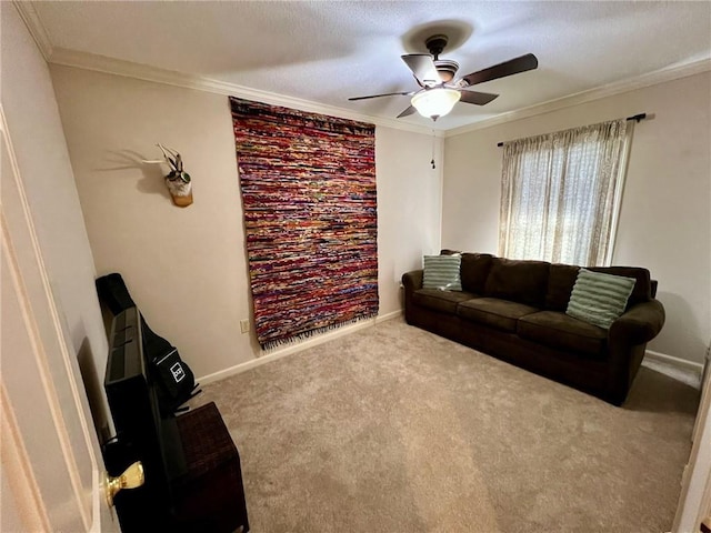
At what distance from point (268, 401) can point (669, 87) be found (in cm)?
404

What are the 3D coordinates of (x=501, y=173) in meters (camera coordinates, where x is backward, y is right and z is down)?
(-3.57, 1.74, -1.11)

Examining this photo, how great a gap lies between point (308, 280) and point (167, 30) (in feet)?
6.77

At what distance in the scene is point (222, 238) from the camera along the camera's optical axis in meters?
2.54

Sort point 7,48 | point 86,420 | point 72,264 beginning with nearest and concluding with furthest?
point 86,420 < point 7,48 < point 72,264

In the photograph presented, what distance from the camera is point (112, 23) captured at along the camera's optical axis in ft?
5.27

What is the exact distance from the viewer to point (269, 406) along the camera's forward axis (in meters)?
2.24

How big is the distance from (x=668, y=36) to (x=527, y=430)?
8.65ft

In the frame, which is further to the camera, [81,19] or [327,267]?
[327,267]

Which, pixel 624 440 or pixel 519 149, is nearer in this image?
pixel 624 440

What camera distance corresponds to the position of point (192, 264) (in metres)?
2.43

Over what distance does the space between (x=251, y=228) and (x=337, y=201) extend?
0.94 metres

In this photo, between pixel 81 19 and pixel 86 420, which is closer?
pixel 86 420

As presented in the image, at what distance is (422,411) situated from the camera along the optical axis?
213cm

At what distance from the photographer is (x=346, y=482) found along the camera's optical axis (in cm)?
160

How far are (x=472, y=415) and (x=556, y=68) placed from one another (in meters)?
2.67

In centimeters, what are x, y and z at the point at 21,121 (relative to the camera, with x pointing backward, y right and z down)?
(-113, -126, -55)

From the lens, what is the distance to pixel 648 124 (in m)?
2.54

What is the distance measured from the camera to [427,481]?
62.7 inches

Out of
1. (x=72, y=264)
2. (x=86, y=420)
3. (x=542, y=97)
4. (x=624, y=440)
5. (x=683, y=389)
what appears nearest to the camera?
(x=86, y=420)

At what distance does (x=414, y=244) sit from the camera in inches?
159

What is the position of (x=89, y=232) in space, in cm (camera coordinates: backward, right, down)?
(-200, -177, -23)

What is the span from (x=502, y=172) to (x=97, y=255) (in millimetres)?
3957
